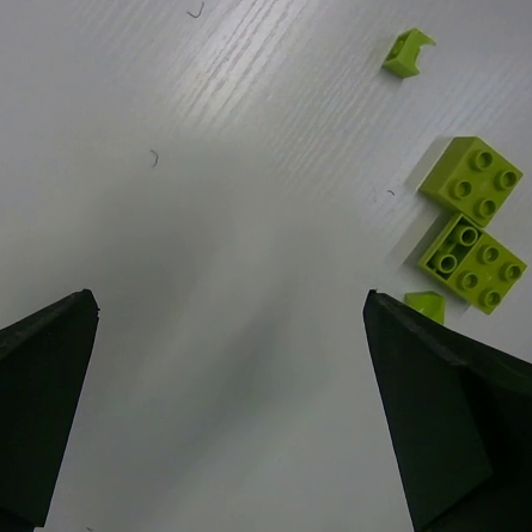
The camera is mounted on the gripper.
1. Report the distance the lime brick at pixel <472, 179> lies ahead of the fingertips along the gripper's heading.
about 82 mm
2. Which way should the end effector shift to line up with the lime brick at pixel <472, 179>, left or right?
right
